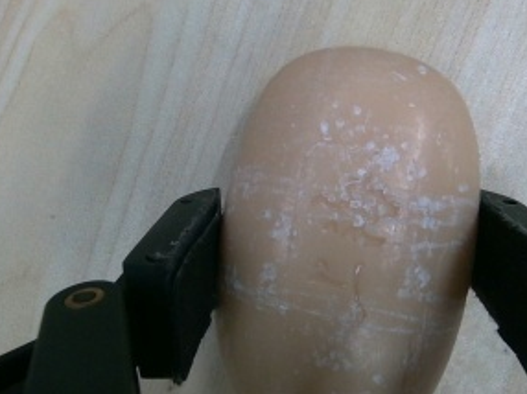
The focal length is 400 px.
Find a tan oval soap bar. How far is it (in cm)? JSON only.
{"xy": [349, 218], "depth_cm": 7.3}
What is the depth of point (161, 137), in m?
0.111
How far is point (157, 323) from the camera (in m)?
0.067
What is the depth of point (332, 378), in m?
0.074
